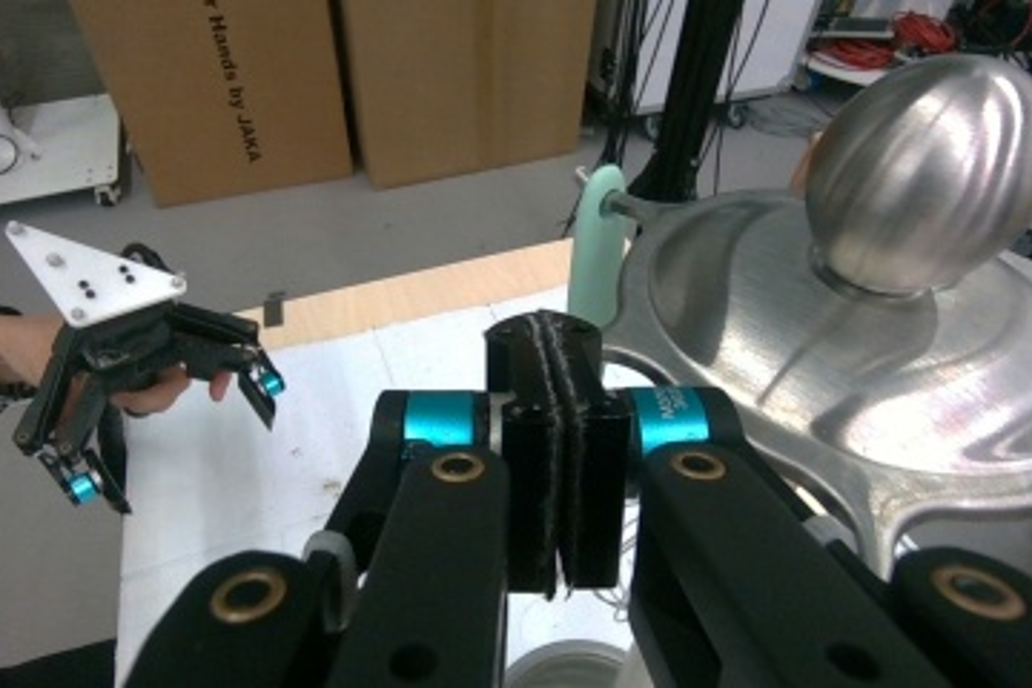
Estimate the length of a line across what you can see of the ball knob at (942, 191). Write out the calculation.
True span ≈ 3.1 cm
Edge pixels: (869, 86), (988, 258)
Span in the image = √((988 − 869)² + (258 − 86)²) = 209 px
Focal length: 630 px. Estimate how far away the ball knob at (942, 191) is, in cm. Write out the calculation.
Depth = focal length × true span / span in the image = 630 × 3.1 / 209 = 9.3 cm
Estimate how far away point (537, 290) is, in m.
0.720
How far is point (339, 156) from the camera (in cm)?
201.6
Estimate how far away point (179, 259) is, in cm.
178.7
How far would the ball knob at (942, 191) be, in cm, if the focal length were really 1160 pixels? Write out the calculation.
Depth = focal length × true span / span in the image = 1160 × 3.1 / 209 = 17.2 cm
